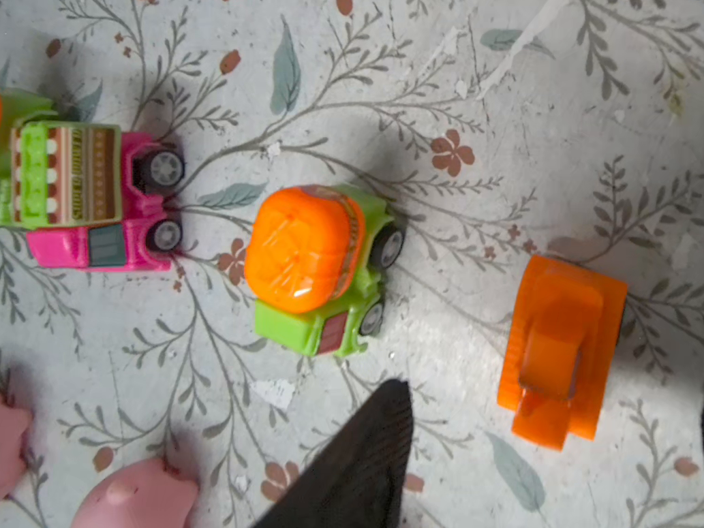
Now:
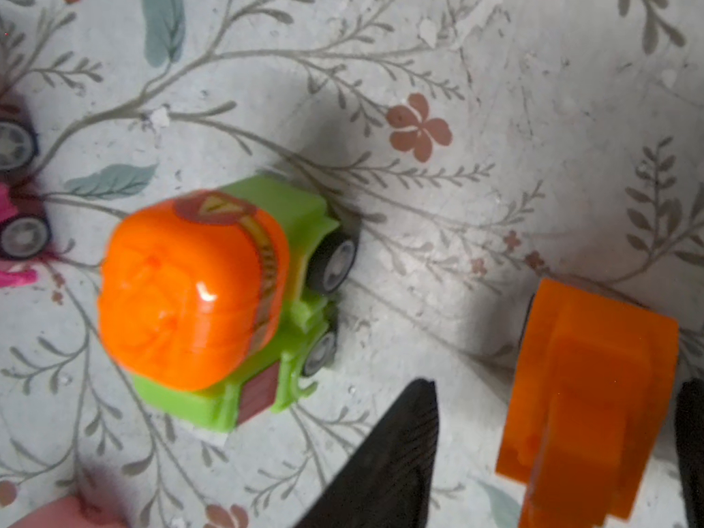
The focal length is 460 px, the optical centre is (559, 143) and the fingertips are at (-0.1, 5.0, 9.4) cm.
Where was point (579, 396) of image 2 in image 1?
[551, 319]
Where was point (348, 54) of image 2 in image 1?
[407, 104]
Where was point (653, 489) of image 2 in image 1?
[619, 432]
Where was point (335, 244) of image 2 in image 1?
[390, 233]
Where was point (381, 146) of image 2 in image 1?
[425, 166]
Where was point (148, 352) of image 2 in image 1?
[276, 281]
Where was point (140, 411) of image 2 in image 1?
[225, 379]
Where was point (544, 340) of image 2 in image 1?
[533, 288]
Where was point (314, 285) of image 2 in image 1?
[374, 260]
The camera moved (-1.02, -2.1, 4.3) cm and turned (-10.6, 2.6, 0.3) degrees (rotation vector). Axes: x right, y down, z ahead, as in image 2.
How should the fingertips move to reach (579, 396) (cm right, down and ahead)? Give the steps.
Match in image 1: (551, 319)
Lens distortion: small
Without the rotation = (551, 319) rotated by (10.6, -2.6, -0.3) degrees = (532, 227)
Disparity in y = 227 − 396 = -169 px
Pixels from centre = 227 − 143 = 84 px
Depth = (focal length × move down − pixels from centre × move ahead) ÷ disparity = (460 × (-2.1) − 84 × 4.3) ÷ (-169) = (-966 − 361.2) ÷ (-169) = -1327.2 ÷ (-169) = 7.9 cm
Right of the camera ≈ 0.4 cm
Down from the camera ≈ 4.1 cm
From the fingertips = (right, down, depth) − fingertips = (0.4, 4.1, 7.9) − (-0.1, 5.0, 9.4) = (0.5, -0.9, -1.5) cm
Between the fingers? maybe
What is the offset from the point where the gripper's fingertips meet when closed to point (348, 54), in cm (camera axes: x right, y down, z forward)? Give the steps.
Match in image 1: (407, 104)
Lens distortion: small
Without the rotation = (407, 104) rotated by (10.6, -2.6, -0.3) degrees = (377, 15)
Disparity in y = 15 − 54 = -39 px
Pixels from centre = 15 − 143 = -128 px
Depth = (focal length × move down − pixels from centre × move ahead) ÷ disparity = (460 × (-2.1) − (-128) × 4.3) ÷ (-39) = (-966 − (-550.4)) ÷ (-39) = -415.6 ÷ (-39) = 10.7 cm
Right of the camera ≈ -4.9 cm
Down from the camera ≈ -1.9 cm
From the fingertips = (right, down, depth) − fingertips = (-4.9, -1.9, 10.7) − (-0.1, 5.0, 9.4) = (-4.8, -6.9, 1.3) cm
Between the fingers? no
